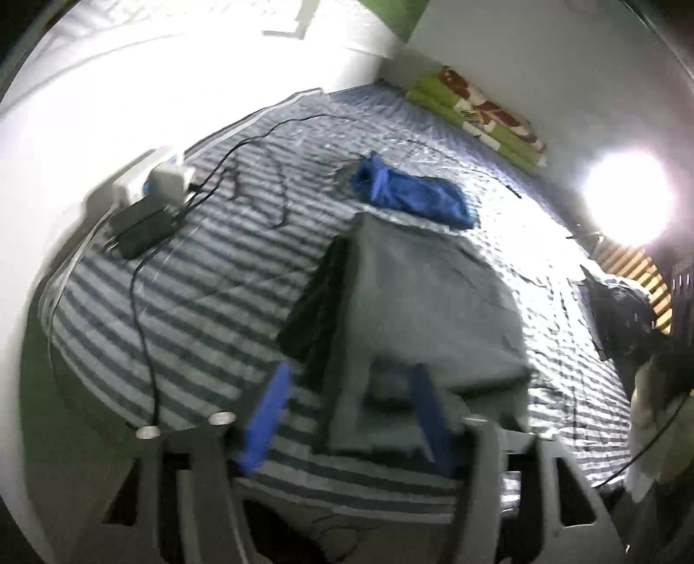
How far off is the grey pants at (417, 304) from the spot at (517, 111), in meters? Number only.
1.962
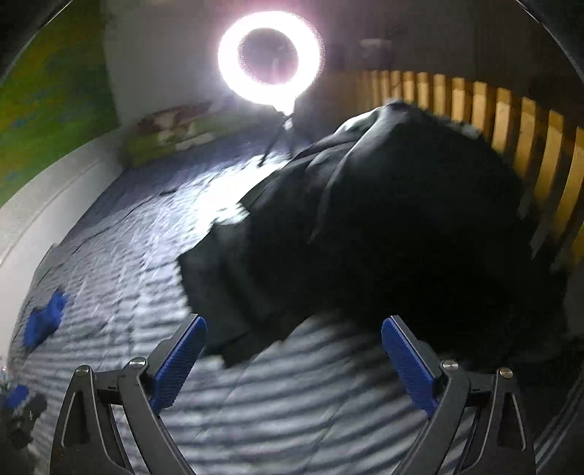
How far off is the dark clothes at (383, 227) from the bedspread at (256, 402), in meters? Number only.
0.214
